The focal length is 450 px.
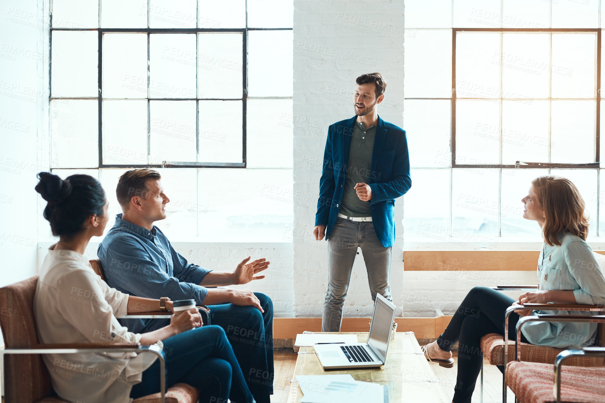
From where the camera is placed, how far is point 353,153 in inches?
114

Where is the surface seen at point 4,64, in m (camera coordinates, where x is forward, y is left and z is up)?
(3.20, 2.09, 0.96)

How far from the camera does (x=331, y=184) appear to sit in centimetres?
294

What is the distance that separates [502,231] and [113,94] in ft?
10.8

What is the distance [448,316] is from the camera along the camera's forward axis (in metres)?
3.33

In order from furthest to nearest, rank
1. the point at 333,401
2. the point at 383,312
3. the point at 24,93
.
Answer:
1. the point at 24,93
2. the point at 383,312
3. the point at 333,401

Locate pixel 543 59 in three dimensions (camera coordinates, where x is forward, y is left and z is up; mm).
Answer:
(3533, -1874, 1104)

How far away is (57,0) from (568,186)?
3.85m

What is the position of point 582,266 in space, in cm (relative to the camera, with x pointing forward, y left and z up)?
(192, -119, -28)

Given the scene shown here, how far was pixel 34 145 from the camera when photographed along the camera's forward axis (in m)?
3.49

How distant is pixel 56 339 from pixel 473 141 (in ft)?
10.3

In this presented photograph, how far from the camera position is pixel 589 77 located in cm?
354

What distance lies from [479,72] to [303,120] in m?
1.46

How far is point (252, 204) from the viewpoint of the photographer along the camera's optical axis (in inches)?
143

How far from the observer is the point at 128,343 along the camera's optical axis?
146 cm

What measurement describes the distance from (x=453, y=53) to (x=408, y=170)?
127 cm

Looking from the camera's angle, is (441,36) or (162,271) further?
(441,36)

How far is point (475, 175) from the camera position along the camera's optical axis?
141 inches

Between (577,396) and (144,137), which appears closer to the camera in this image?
(577,396)

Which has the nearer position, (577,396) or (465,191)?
(577,396)

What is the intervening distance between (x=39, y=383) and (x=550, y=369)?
1.86 m

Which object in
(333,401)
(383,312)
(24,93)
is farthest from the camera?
(24,93)

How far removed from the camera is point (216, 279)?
244 cm
